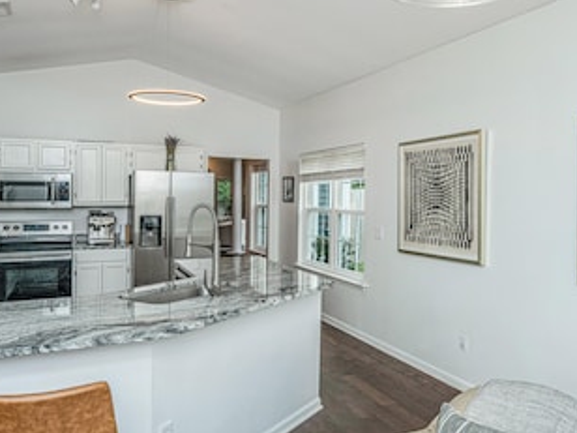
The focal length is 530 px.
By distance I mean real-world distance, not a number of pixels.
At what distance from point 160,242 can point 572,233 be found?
4.52 m

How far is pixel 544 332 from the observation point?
335 centimetres

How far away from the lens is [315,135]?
6.57 m

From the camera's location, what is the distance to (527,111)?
138 inches

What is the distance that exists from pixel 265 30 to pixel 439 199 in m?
2.16

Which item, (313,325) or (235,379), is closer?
(235,379)

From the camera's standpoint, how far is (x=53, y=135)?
6687mm

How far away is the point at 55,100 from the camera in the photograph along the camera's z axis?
22.0 feet

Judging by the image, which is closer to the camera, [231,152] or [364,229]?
[364,229]

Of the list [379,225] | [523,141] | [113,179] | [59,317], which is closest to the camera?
[59,317]

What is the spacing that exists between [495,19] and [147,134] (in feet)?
15.4

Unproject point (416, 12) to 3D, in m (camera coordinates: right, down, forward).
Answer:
(0.92, -1.44, 3.80)

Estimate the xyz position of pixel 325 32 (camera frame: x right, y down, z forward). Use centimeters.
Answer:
(32, -154, 456)

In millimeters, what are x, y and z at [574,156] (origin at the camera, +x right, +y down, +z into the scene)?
(1738, -359, 3160)

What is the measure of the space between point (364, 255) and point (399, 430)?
93.9 inches

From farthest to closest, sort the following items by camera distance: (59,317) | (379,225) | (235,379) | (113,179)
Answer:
(113,179) > (379,225) > (235,379) > (59,317)

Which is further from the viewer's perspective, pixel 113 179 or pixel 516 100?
pixel 113 179

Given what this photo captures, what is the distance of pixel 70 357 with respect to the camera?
225cm

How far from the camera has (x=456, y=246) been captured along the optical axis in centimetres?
413

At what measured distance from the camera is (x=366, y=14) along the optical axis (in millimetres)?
3992

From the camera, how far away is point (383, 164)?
17.0ft

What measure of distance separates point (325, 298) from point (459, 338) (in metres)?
2.51

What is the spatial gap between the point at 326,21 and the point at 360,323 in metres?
3.00
